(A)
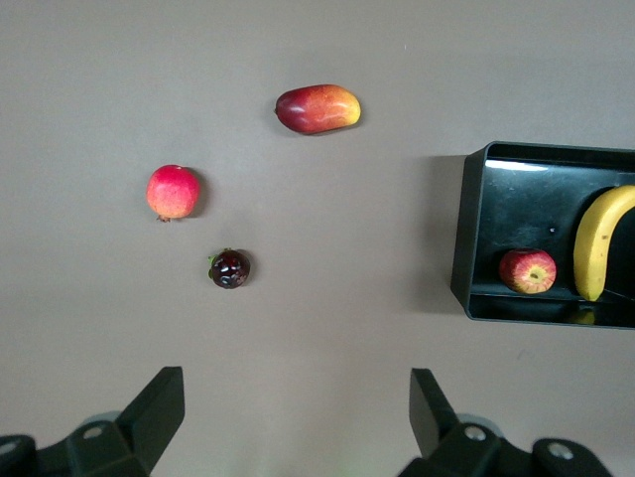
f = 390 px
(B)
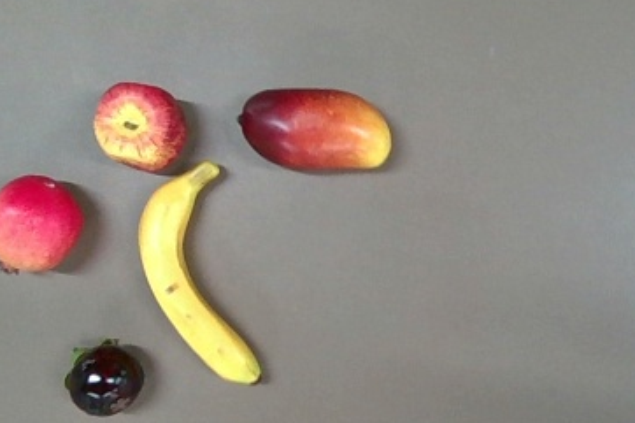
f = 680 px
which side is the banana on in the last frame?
left

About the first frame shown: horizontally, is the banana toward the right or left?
right

